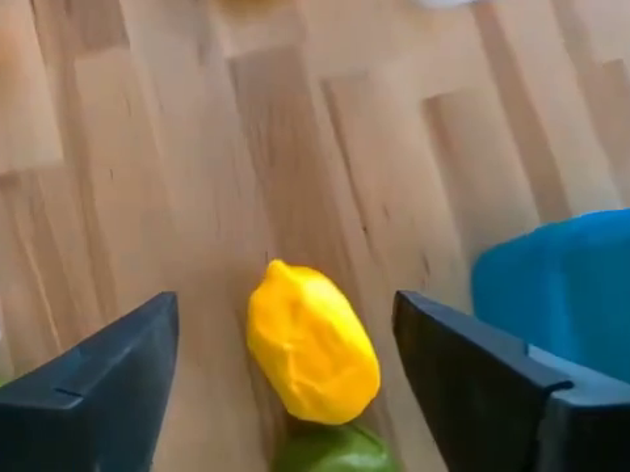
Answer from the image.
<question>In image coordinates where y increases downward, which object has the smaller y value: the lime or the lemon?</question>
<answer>the lemon</answer>
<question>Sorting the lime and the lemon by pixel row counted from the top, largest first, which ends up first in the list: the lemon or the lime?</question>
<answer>the lime</answer>
